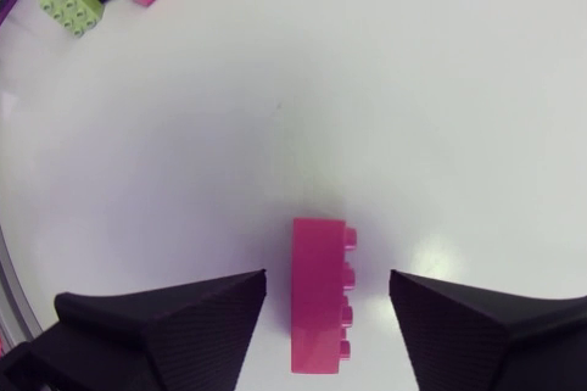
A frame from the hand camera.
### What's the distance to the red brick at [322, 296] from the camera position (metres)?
0.10

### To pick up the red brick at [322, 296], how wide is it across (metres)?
0.02

